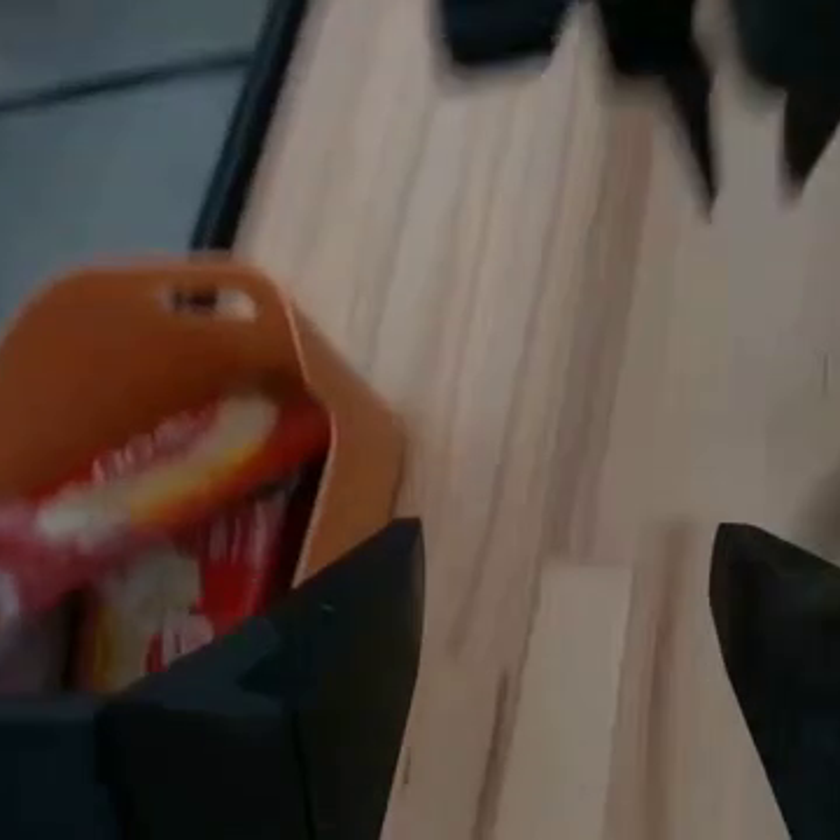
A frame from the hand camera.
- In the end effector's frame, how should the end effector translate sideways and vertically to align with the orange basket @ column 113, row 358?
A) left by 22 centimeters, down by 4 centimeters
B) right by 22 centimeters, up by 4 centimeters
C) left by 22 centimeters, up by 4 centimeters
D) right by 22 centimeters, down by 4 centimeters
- A
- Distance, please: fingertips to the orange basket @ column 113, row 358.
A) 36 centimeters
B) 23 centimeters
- A
